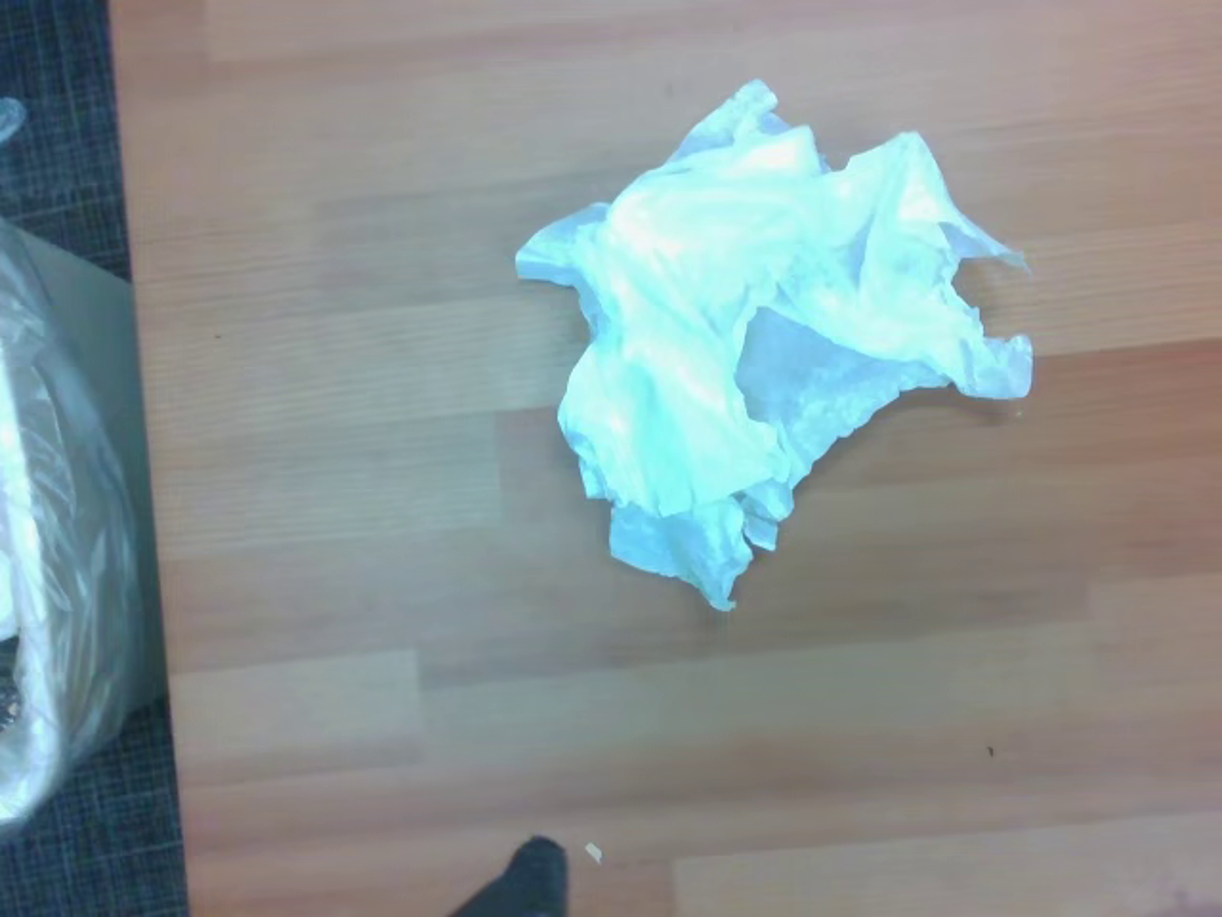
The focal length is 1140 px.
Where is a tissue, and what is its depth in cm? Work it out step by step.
Pixel: (766, 291)
Opposite edges: (579, 459), (947, 193)
Size in the image = √((947 - 579)² + (459 - 193)²) = 454 px
True size ≈ 15.4 cm
Distance = focal length · true size / size in the image = 1140 · 15.4 / 454 = 38.7 cm
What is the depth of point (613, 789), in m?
0.409
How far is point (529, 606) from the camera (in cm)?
41.1
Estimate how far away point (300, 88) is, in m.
0.418
